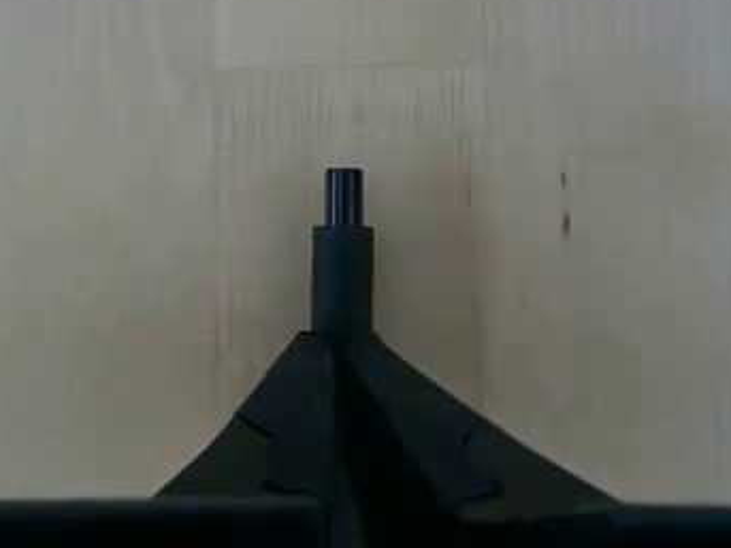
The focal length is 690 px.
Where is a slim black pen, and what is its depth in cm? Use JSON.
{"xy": [344, 248], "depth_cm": 11.0}
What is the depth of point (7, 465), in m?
0.125
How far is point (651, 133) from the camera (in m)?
0.113
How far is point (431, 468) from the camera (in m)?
0.065
